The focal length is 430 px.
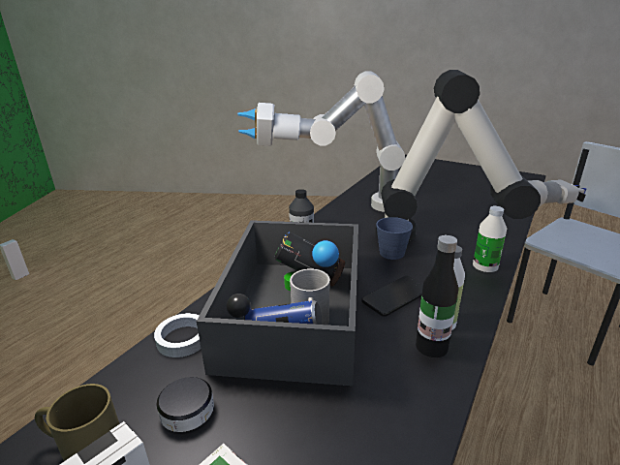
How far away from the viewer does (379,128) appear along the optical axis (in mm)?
1246

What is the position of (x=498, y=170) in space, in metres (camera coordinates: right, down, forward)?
(0.448, -0.148, 1.022)

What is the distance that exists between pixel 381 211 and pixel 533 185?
447 mm

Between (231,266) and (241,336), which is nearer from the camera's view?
(241,336)

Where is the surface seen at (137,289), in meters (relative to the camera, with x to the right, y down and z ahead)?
(-1.001, 0.328, 2.491)

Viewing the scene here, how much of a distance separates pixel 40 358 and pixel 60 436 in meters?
1.735

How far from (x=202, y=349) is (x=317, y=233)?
0.404 m

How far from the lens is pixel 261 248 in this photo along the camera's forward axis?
1.062 m

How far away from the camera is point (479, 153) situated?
1033mm

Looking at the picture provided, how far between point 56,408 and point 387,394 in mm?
500

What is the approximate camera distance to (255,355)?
727 mm

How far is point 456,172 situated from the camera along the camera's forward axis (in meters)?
1.661

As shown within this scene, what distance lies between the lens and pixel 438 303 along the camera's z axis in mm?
736

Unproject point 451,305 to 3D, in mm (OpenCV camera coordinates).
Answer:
(244, 126, 740)

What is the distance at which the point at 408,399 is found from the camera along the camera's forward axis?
707 millimetres

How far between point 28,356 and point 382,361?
193.3 centimetres

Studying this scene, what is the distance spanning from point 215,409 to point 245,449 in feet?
0.307

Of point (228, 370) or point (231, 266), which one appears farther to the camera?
point (231, 266)

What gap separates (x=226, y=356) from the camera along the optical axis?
0.735 metres

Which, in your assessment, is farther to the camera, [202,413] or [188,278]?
[188,278]

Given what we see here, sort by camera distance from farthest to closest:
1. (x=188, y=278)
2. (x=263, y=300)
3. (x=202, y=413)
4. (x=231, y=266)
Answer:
(x=188, y=278), (x=263, y=300), (x=231, y=266), (x=202, y=413)

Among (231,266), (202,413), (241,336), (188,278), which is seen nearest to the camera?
(202,413)

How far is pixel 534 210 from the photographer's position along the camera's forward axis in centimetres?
102.2
